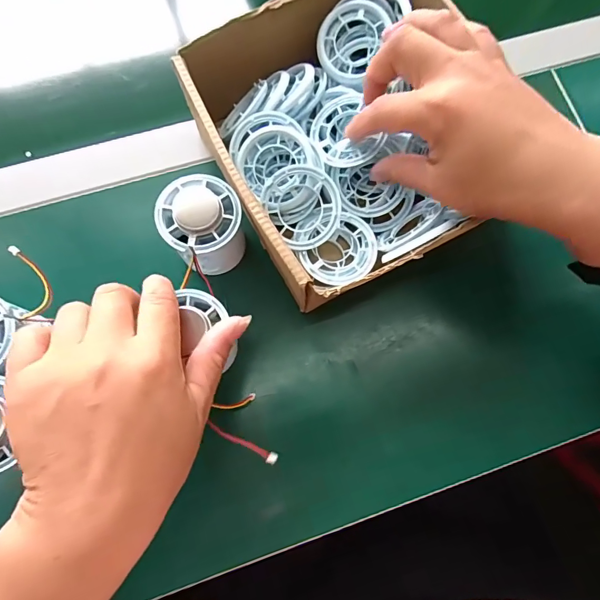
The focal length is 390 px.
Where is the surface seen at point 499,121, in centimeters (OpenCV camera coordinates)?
(10.2, -9.1, 20.6)

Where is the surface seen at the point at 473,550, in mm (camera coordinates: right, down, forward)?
(206, 298, 444)

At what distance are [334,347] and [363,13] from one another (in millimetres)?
249

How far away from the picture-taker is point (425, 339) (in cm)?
30.0

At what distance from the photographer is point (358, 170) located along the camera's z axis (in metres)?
0.32

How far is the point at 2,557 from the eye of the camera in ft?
0.54

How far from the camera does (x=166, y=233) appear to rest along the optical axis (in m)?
0.26

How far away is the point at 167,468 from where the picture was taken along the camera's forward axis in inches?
7.36

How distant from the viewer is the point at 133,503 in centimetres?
17.2

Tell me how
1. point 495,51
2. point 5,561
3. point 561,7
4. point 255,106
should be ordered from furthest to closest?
point 561,7, point 255,106, point 495,51, point 5,561

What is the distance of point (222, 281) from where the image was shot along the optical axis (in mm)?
302

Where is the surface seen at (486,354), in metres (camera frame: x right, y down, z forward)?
(0.159, 0.047, 0.331)

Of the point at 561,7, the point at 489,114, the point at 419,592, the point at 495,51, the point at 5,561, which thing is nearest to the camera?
the point at 5,561

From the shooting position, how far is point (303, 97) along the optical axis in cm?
30.2

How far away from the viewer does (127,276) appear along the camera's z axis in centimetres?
69.6

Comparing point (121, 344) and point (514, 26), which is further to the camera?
point (514, 26)

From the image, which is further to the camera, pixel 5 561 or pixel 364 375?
pixel 364 375

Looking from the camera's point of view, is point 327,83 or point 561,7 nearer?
point 327,83

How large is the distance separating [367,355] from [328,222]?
102 millimetres

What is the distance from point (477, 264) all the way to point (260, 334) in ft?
0.60

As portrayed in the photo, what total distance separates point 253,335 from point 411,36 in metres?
0.21

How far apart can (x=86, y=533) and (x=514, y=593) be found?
473 millimetres
